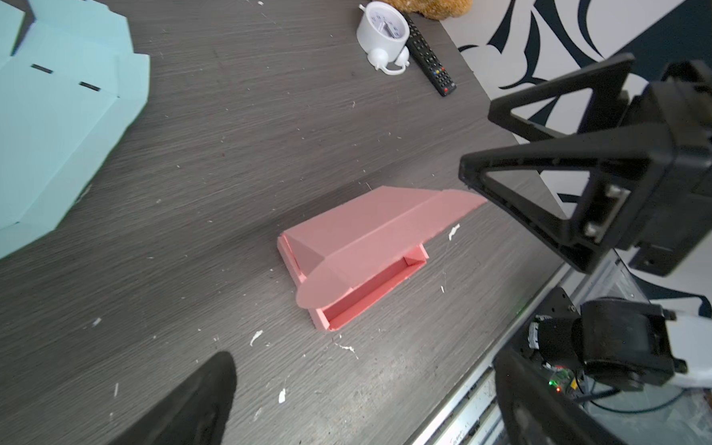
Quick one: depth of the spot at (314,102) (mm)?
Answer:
407 millimetres
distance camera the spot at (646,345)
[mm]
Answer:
281 millimetres
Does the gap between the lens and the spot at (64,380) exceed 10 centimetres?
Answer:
Yes
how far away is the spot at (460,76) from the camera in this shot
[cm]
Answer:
57.4 centimetres
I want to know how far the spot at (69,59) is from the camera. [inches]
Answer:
11.7 inches
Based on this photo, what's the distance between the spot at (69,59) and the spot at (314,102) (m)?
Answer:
0.277 metres
